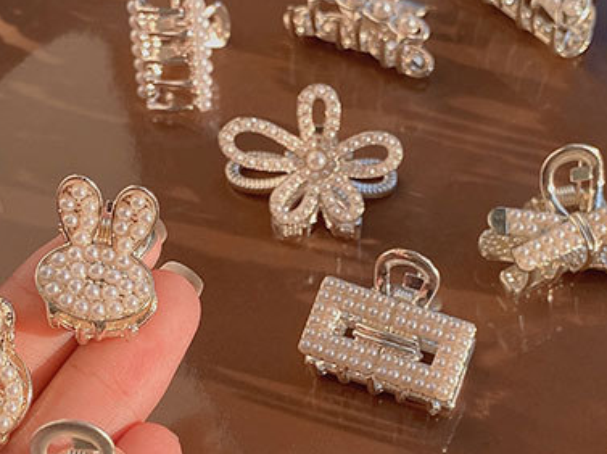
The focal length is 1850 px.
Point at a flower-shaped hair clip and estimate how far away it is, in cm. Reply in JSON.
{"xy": [313, 166], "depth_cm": 31.0}
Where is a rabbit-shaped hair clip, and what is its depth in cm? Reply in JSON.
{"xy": [100, 261], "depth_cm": 28.3}
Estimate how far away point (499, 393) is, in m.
0.298
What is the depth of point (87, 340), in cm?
28.6
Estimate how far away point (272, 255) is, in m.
0.311
